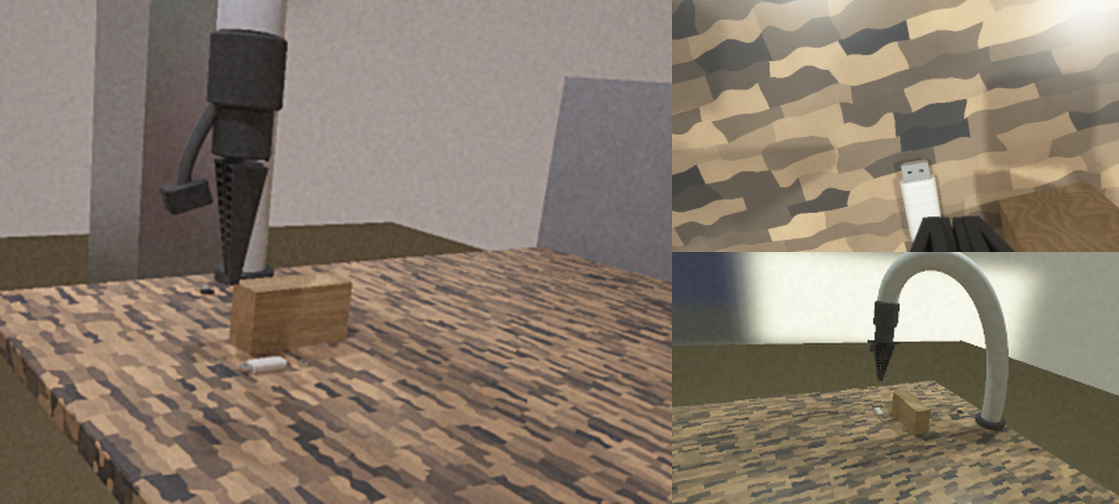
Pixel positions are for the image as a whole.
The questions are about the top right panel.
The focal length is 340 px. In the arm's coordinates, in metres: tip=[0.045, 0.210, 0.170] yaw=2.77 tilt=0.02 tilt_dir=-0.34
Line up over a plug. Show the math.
Plug: at (919, 193)
Going straight down, the gripper lands at: (930, 131)
Offset right in the picture: about -0.007 m
Offset up in the picture: about -0.031 m
Picture right, in the arm's axes = (cos(yaw), sin(yaw)) = (cos(2.77), sin(2.77)) = (-0.932, 0.363)
Picture up, in the arm's axes = (-sin(yaw), cos(yaw)) = (-0.363, -0.932)
Move = offset right * picture right + offset up * picture up = -0.007 * (-0.932, 0.363) + (-0.031) * (-0.363, -0.932) = (0.018, 0.026) m
Target = tip + move = (0.045, 0.210) + (0.018, 0.026) = (0.063, 0.236) m
Distance to move = sqrt(0.018^2 + 0.026^2) = 0.032 m
Already lined up (within 0.02 m)? 0.032 >= 0.02, so no
